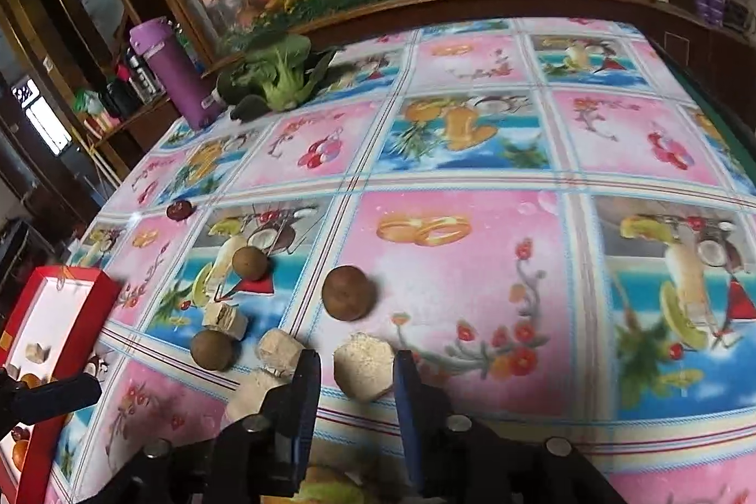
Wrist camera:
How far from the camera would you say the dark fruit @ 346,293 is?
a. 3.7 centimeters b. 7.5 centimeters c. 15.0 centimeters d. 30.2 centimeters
c. 15.0 centimeters
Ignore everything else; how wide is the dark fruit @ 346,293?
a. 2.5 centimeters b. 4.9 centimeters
a. 2.5 centimeters
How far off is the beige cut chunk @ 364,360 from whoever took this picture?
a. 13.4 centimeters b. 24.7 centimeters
a. 13.4 centimeters
